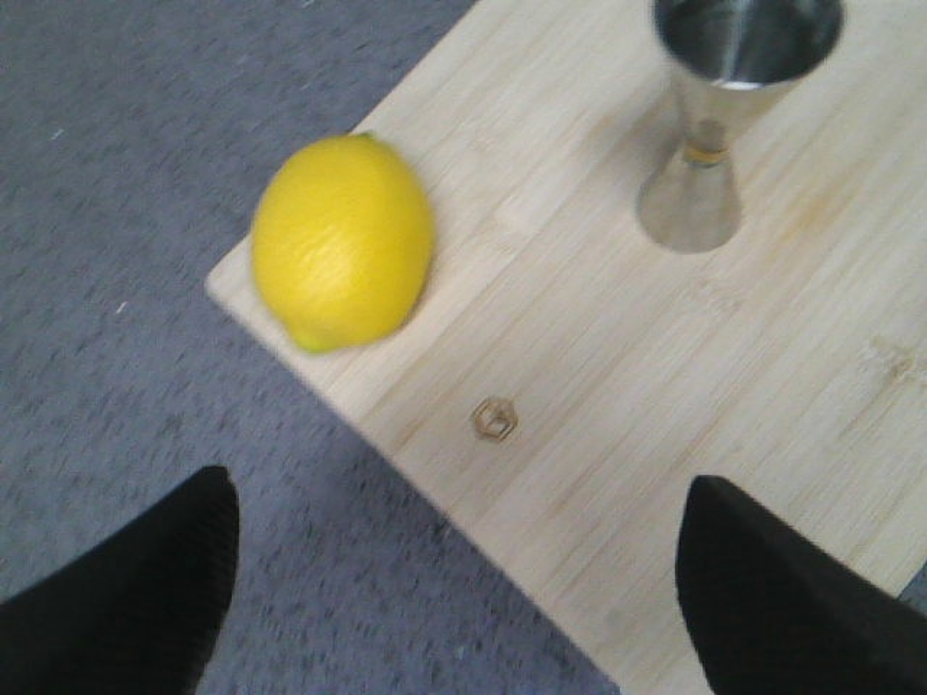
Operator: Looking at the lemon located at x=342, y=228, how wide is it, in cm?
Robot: 6.3cm
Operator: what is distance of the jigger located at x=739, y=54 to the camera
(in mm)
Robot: 189mm
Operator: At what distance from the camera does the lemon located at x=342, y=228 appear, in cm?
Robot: 23.9cm
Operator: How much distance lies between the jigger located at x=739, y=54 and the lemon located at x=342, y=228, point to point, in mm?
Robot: 129mm
